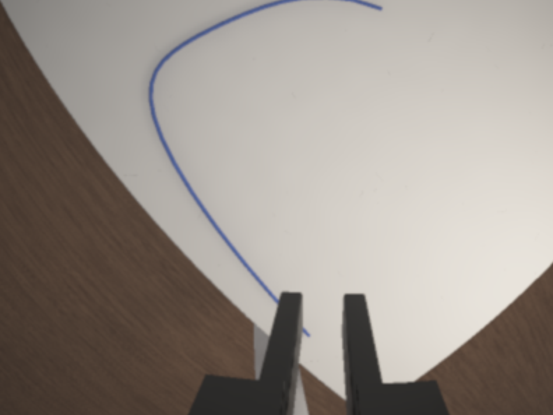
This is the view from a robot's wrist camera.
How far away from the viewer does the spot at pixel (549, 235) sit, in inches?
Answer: 17.9 inches.
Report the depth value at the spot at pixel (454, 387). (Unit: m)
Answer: 1.382 metres.
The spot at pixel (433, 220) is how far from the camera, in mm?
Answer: 432 millimetres.
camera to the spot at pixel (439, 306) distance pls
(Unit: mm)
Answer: 471 millimetres.
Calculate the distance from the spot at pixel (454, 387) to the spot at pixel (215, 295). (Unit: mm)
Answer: 1152 millimetres.
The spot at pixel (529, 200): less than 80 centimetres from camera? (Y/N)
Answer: Y.
